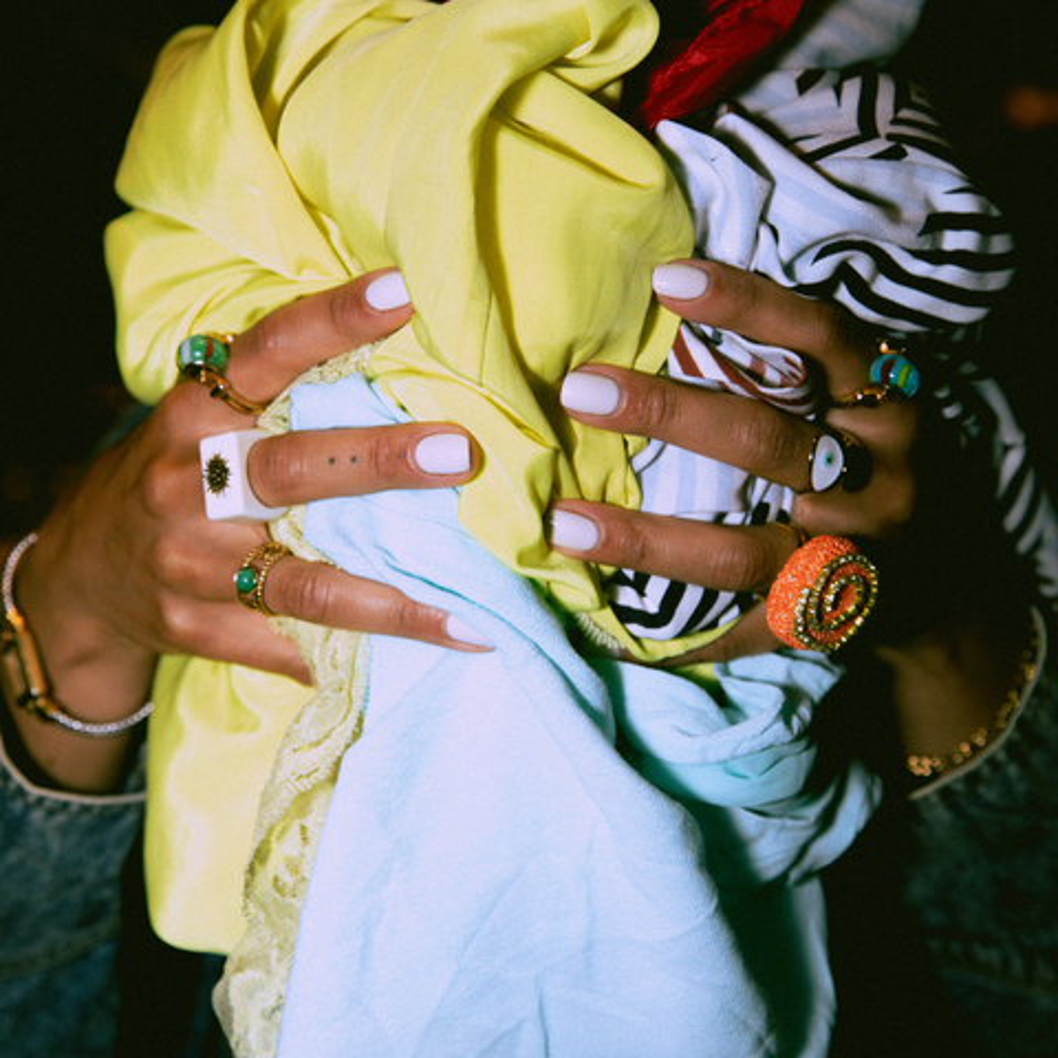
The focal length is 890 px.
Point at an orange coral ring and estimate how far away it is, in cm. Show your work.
Pixel: (823, 596)
Edge pixels: (787, 644), (854, 545)
Span in the image = √((854 - 787)² + (644 - 545)²) = 120 px
True span ≈ 3.1 cm
Depth = focal length · true span / span in the image = 890 · 3.1 / 120 = 23.0 cm
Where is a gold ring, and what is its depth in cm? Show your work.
Pixel: (884, 380)
Edge pixels: (832, 406), (909, 360)
Span in the image = √((909 - 832)² + (406 - 360)²) = 90 px
True span ≈ 2.5 cm
Depth = focal length · true span / span in the image = 890 · 2.5 / 90 = 24.7 cm
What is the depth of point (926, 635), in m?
0.318
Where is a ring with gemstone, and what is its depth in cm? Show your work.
Pixel: (232, 479)
Edge pixels: (221, 435), (243, 521)
Span in the image = √((243 - 221)² + (521 - 435)²) = 89 px
True span ≈ 2.3 cm
Depth = focal length · true span / span in the image = 890 · 2.3 / 89 = 23.0 cm
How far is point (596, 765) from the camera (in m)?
0.185
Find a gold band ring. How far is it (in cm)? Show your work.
Pixel: (258, 576)
Edge pixels: (247, 609), (270, 541)
Span in the image = √((270 - 247)² + (609 - 541)²) = 72 px
True span ≈ 2.0 cm
Depth = focal length · true span / span in the image = 890 · 2.0 / 72 = 24.7 cm
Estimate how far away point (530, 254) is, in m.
0.187
